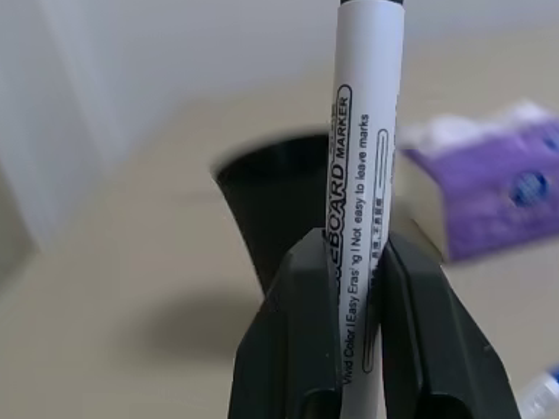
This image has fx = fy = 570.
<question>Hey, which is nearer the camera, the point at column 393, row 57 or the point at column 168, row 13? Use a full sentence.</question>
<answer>Between the point at column 393, row 57 and the point at column 168, row 13, the one more in the foreground is the point at column 393, row 57.</answer>
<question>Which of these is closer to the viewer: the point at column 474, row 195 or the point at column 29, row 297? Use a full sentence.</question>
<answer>Of the two, the point at column 474, row 195 and the point at column 29, row 297, the one nearest the camera is the point at column 474, row 195.</answer>
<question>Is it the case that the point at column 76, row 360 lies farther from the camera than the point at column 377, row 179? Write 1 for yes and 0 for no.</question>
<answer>1</answer>
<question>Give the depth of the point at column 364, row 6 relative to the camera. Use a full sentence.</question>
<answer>The estimated depth of the point at column 364, row 6 from the camera is 10.7 centimeters.</answer>
